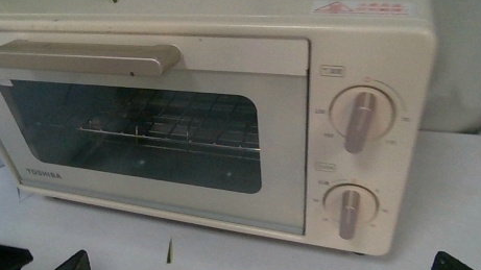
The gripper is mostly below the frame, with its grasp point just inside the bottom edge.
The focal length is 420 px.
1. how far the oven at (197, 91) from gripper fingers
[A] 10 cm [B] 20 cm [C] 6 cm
[B]
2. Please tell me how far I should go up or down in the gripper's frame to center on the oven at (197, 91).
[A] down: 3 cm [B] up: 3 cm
[A]
